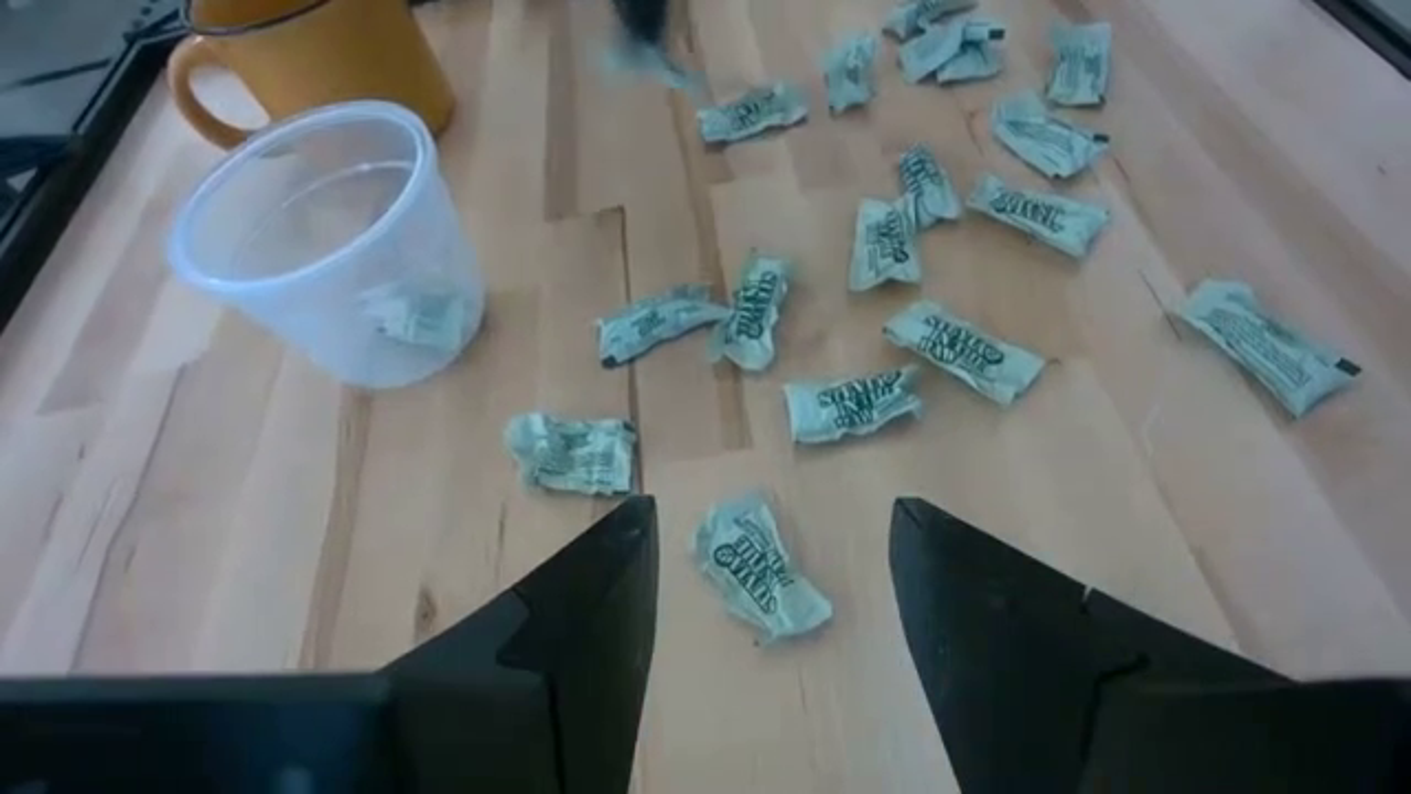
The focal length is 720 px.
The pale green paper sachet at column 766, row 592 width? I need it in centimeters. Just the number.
2.5
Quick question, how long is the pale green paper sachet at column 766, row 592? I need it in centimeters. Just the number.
5.4
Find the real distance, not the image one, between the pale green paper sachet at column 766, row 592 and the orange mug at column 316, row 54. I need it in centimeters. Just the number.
34.3
